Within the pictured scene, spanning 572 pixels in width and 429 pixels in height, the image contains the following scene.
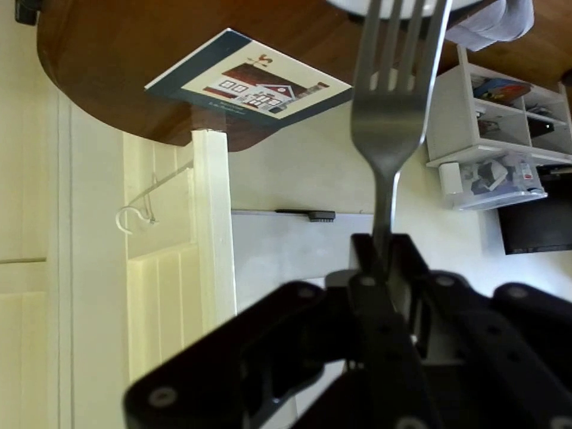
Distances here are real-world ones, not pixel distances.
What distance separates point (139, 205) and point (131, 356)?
9.35 inches

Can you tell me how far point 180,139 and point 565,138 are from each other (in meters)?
3.12

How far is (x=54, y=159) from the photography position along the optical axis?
5.008ft

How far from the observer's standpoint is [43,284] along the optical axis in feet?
4.66

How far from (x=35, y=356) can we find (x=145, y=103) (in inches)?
48.74

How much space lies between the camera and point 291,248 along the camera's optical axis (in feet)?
6.78

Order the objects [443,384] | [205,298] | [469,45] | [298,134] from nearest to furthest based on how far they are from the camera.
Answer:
[443,384] < [205,298] < [469,45] < [298,134]

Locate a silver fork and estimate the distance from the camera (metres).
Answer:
[391,122], 0.154 metres

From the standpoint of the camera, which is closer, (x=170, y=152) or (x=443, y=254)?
(x=170, y=152)

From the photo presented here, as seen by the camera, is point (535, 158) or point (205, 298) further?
point (535, 158)

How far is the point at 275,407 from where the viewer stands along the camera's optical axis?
110 millimetres

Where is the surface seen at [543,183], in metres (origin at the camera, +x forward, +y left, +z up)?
(2.980, -1.786, 0.213)

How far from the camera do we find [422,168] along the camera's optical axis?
8.784 ft

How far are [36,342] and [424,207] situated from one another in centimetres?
208.4

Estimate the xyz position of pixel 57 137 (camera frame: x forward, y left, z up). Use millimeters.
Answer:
(1548, 792, 266)

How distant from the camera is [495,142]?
2.43 metres

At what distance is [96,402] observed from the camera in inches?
56.15

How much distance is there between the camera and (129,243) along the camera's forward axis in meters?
0.70
